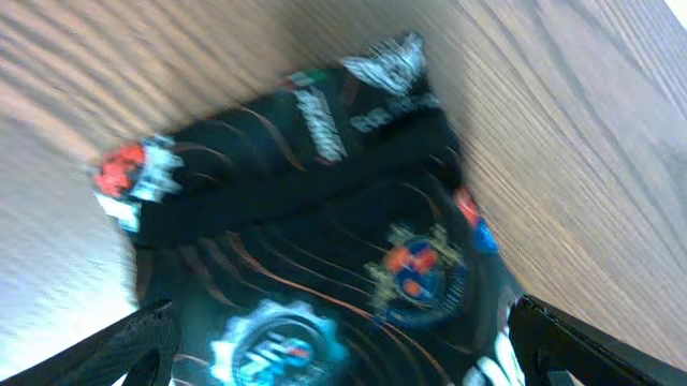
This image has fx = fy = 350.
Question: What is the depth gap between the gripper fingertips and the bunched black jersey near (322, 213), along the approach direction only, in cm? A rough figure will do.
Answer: The bunched black jersey near (322, 213): 6 centimetres.

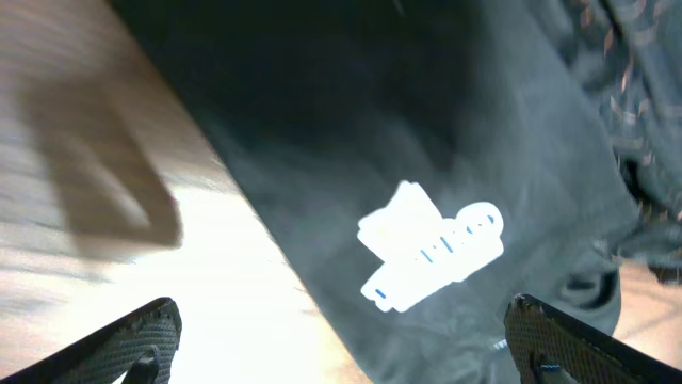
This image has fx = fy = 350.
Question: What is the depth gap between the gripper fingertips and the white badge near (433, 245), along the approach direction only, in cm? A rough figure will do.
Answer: The white badge near (433, 245): 6 centimetres.

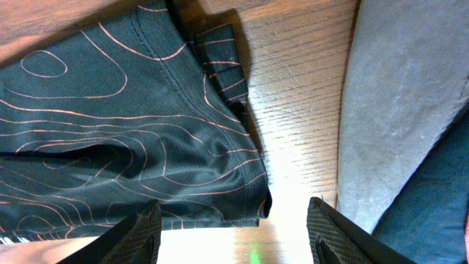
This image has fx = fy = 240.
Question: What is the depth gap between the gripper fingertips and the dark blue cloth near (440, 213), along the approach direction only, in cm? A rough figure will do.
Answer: The dark blue cloth near (440, 213): 4 centimetres.

